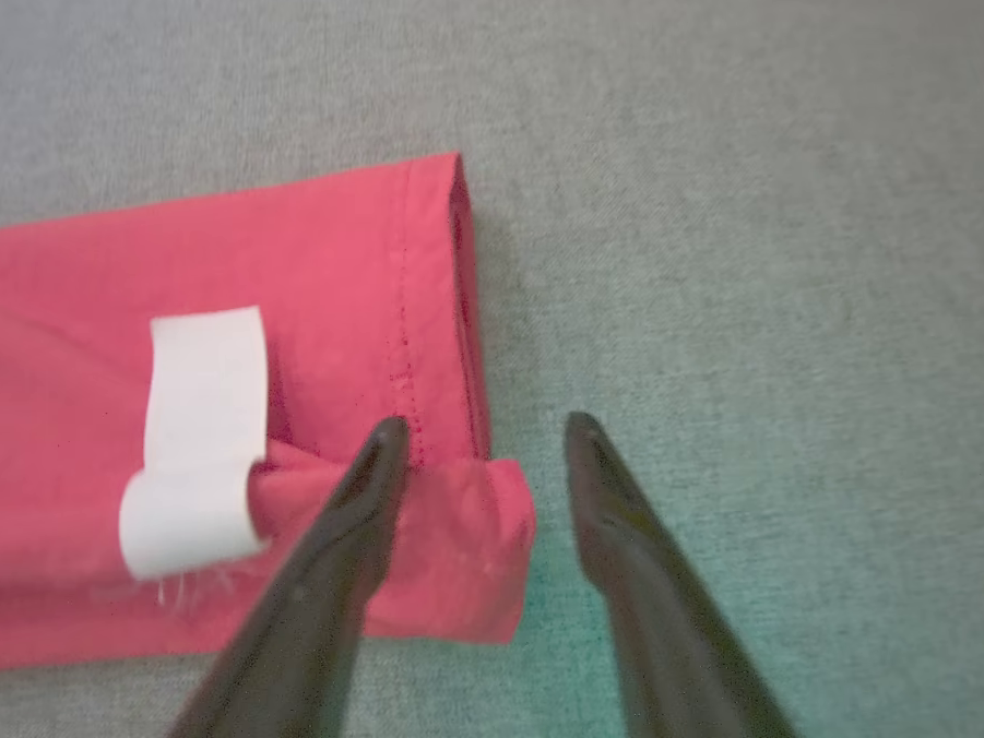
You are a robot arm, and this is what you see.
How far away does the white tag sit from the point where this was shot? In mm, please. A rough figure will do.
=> 119 millimetres
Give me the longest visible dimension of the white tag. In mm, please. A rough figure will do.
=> 58 millimetres
